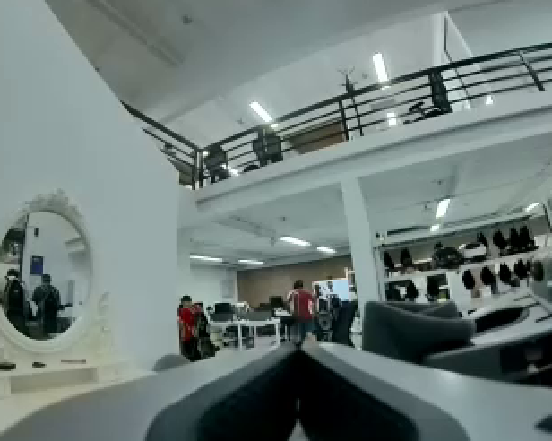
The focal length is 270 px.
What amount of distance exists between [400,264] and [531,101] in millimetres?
2430

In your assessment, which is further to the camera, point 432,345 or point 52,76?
point 52,76

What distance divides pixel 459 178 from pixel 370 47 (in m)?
2.672

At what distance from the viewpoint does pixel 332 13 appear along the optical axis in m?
3.432

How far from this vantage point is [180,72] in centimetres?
469.7

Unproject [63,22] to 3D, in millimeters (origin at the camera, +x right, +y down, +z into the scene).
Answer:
(-3814, -3429, 3408)

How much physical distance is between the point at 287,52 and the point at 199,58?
1.632 metres

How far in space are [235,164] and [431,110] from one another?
2968mm

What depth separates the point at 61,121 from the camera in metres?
1.155

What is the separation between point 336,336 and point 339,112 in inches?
111.22

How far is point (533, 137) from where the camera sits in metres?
2.073

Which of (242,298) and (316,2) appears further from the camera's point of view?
(242,298)

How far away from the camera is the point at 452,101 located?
2776 millimetres

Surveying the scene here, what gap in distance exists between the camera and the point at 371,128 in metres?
3.387

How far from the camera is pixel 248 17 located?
368.7 cm

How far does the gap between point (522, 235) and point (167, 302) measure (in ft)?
12.028

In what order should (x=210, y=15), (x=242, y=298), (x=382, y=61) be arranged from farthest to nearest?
(x=242, y=298), (x=382, y=61), (x=210, y=15)

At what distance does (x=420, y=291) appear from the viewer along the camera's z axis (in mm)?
2991

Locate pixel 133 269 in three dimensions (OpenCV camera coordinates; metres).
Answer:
(-0.797, 0.280, 1.421)

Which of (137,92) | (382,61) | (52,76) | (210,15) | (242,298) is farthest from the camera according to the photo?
(242,298)

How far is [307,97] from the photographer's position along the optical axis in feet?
15.972

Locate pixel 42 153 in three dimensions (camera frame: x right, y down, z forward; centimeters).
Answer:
(-111.9, -30.6, 105.0)

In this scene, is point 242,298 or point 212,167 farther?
point 242,298
